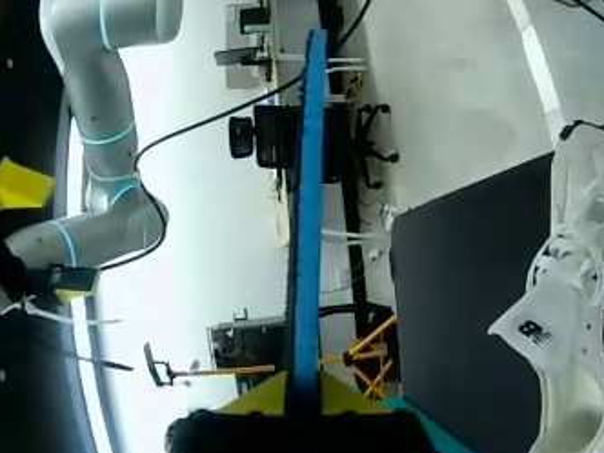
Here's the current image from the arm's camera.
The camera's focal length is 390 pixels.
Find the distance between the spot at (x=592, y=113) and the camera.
3.0 ft
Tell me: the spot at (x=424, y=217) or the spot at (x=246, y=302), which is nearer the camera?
the spot at (x=424, y=217)
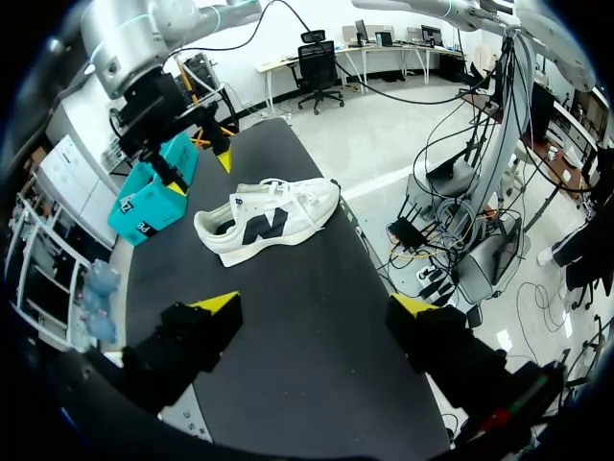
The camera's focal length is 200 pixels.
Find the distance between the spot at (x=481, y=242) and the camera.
2.3 ft
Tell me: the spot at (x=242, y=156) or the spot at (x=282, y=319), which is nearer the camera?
the spot at (x=282, y=319)
